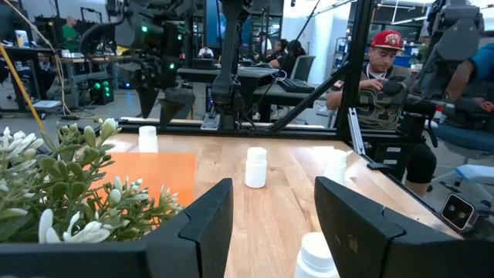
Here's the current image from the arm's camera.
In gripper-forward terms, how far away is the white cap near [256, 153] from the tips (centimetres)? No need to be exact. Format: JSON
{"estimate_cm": 33}

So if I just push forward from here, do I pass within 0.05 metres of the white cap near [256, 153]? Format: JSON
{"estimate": false}

